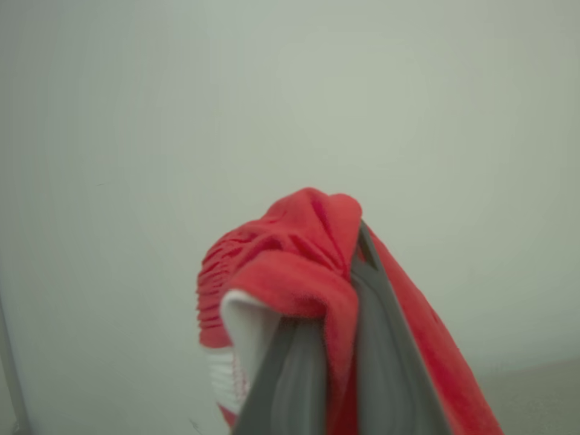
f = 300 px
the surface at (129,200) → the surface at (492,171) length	948 mm.
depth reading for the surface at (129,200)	835 mm.
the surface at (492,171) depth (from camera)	710 mm.
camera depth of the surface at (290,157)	772 mm.
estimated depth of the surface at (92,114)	831 mm.
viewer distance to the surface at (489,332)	746 mm.
